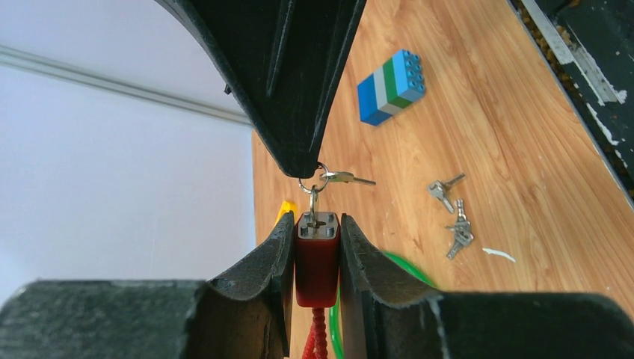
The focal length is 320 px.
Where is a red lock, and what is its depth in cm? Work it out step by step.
Position in the image: (315, 237)
Endpoints: (317, 212), (317, 307)
Size in the image = 307 - 212 = 95 px
Actual size ≈ 3.8 cm
Distance from the camera = focal length · actual size / size in the image = 320 · 3.8 / 95 = 12.8 cm
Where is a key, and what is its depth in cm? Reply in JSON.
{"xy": [436, 188], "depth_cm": 37.1}
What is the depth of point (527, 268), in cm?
29.3
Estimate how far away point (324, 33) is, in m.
0.116
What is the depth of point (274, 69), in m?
0.114
